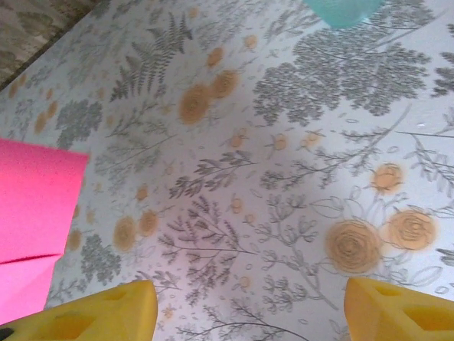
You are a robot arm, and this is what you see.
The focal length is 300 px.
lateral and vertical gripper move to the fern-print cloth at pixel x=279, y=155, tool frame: Right by 2.9 centimetres; down by 2.0 centimetres.
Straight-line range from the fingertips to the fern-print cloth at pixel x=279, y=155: 18.2 centimetres.
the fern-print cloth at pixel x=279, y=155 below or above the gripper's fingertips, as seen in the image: Above.
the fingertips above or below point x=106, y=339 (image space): Above.
